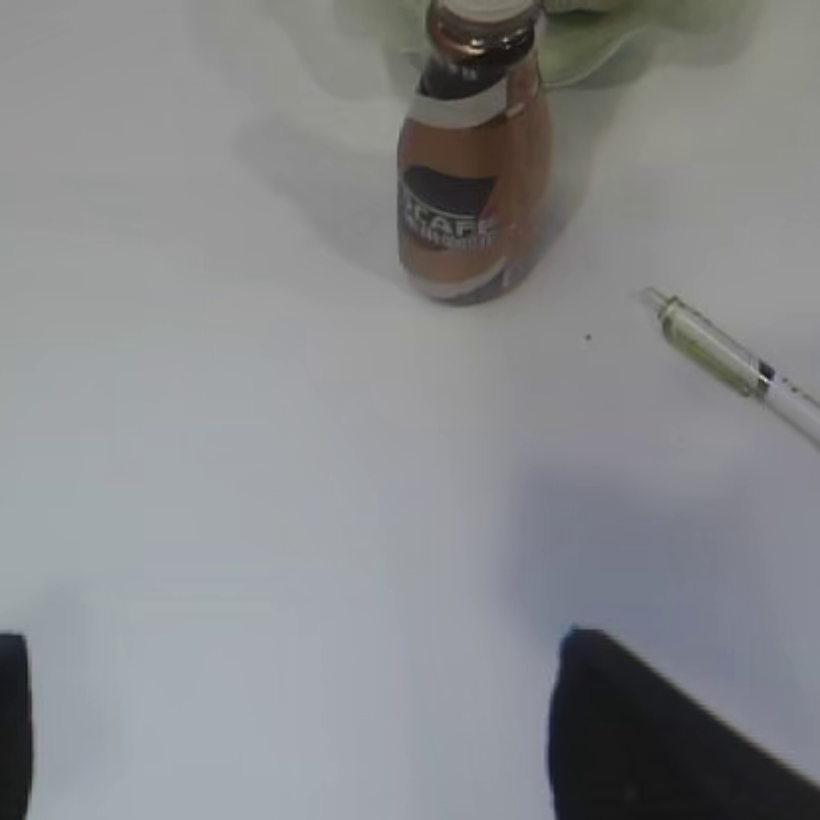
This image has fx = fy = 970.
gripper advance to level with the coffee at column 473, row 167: 261 mm
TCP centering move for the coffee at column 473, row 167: right 68 mm, up 39 mm
